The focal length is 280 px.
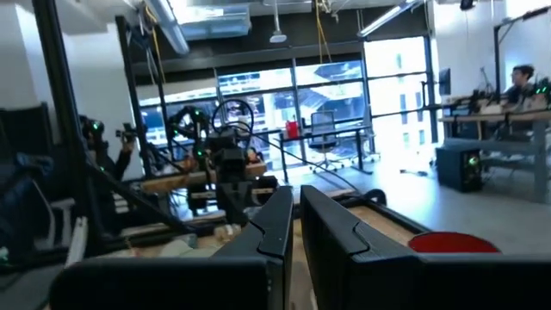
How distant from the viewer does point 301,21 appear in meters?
4.790

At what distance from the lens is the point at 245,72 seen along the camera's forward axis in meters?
4.739

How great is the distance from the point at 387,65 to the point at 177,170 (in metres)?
4.409

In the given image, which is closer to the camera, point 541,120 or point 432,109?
point 541,120

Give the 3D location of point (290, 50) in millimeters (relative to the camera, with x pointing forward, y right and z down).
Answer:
(4794, 291, -1753)

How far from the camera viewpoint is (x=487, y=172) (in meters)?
3.359

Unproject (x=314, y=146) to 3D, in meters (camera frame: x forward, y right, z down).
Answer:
(4.956, 0.725, -0.103)

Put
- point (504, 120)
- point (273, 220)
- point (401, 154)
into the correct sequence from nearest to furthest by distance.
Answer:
1. point (273, 220)
2. point (504, 120)
3. point (401, 154)

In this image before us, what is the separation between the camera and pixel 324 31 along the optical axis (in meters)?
4.830

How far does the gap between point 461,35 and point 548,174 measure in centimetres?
276.4

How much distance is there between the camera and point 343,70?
492.3 centimetres

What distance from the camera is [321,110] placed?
16.218 feet

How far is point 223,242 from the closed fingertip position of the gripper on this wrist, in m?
0.609

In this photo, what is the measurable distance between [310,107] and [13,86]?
13.049 ft

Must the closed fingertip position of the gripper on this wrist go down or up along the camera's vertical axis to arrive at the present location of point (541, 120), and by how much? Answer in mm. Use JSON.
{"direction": "up", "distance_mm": 338}

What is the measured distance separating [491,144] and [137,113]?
144.73 inches

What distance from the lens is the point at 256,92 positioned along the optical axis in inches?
188.50

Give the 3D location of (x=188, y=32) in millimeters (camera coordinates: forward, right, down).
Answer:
(4338, -1318, -1874)

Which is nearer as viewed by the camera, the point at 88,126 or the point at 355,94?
the point at 88,126

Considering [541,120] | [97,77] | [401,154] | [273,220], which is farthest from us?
[401,154]

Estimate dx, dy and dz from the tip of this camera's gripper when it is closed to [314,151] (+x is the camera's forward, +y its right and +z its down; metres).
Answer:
(4.860, 0.716, -0.046)

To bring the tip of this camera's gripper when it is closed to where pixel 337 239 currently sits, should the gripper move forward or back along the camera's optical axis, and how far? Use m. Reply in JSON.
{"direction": "back", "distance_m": 0.044}

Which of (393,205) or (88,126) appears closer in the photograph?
(88,126)

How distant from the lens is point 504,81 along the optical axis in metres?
4.065

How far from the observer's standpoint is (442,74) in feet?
15.505

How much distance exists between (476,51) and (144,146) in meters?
4.942

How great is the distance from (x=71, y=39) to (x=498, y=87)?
6210 mm
